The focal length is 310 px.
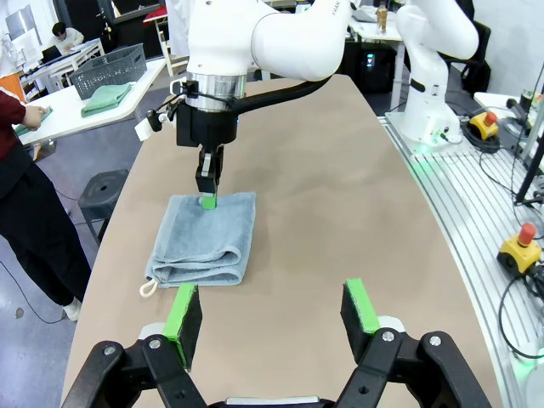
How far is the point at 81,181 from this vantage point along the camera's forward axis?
2198 millimetres

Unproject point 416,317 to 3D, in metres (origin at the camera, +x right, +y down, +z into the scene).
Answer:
(0.195, 0.145, 0.365)

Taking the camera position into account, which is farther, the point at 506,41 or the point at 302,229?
the point at 506,41

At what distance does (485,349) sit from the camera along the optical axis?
1.019 feet

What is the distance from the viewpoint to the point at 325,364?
1.117 feet

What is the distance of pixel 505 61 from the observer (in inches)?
78.24

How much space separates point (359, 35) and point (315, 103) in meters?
1.253

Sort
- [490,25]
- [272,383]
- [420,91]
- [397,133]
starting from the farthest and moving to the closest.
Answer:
[490,25] > [397,133] > [420,91] > [272,383]

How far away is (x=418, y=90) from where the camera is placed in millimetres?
757

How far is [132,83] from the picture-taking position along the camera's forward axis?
3.584 feet

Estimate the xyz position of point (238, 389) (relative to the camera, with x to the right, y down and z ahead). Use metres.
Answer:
(-0.040, 0.218, 0.328)

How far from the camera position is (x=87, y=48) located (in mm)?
2965

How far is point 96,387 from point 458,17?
2.677 ft

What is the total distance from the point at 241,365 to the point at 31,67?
4.922 metres

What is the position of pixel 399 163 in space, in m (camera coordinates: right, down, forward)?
(0.263, -0.093, 0.589)

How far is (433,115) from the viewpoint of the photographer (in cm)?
78.1

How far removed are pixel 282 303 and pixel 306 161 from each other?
1.037ft

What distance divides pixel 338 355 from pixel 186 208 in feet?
1.136

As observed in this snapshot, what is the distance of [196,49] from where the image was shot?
14.43 inches

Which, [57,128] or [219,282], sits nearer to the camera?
[219,282]

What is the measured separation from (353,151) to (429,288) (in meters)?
0.337

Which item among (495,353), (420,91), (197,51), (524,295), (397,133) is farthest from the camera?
(397,133)
